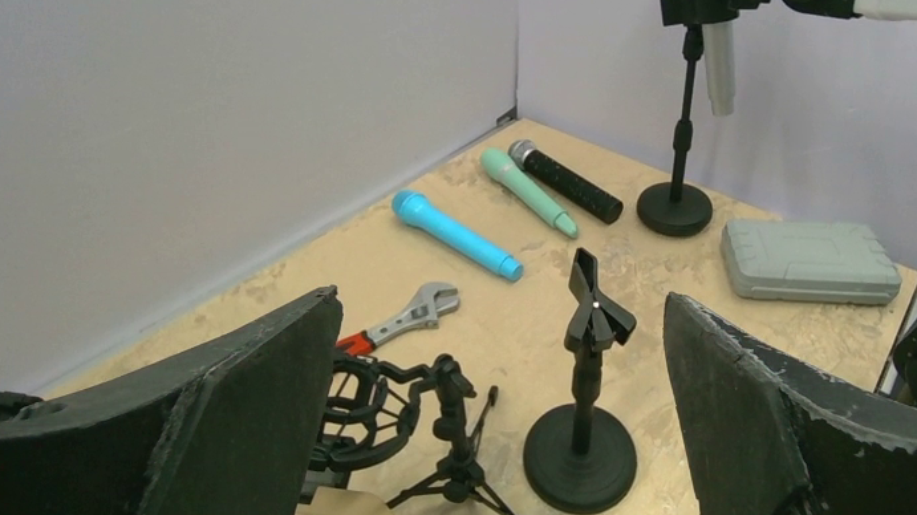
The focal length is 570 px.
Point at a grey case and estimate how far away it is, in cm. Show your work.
Location: (795, 262)
Opposite edges: (724, 258), (894, 265)
Size in the image = sqrt((894 - 724)**2 + (265 - 258)**2) = 170 px
Physical size ~ 20.4 cm
Distance = focal length * physical size / size in the image = 570 * 20.4 / 170 = 68.4 cm
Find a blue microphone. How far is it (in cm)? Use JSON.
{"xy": [413, 206], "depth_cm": 82.1}
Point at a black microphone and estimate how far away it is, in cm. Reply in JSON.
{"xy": [538, 165], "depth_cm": 91.8}
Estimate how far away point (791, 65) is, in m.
0.775
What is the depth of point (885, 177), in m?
0.762
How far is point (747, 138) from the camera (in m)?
0.864
